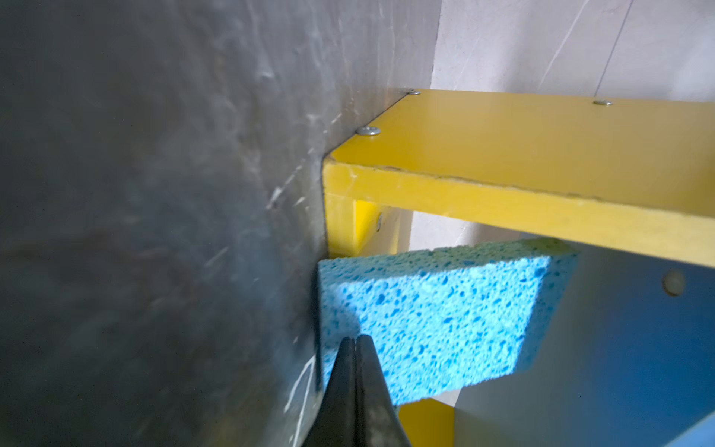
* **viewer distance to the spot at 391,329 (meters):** 0.10
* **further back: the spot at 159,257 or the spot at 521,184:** spot at 521,184
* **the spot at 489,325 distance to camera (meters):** 0.11
